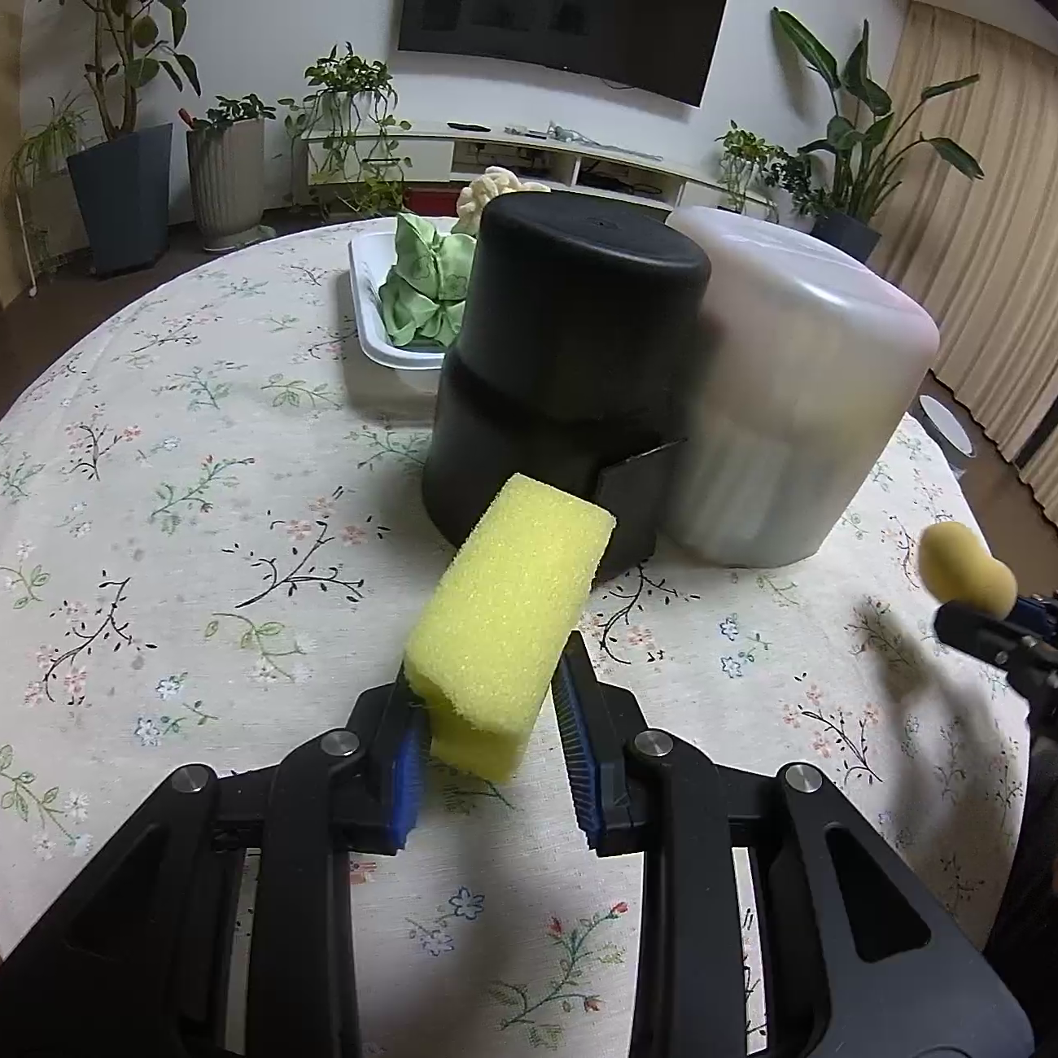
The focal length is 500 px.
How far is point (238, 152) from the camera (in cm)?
114.9
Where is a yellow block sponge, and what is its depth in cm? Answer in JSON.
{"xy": [510, 603], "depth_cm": 9.0}
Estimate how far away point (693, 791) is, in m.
0.06
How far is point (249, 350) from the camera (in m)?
0.25
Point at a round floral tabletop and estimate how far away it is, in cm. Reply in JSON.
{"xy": [115, 522], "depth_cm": 16.1}
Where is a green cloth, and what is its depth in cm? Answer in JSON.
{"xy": [429, 290], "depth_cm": 23.0}
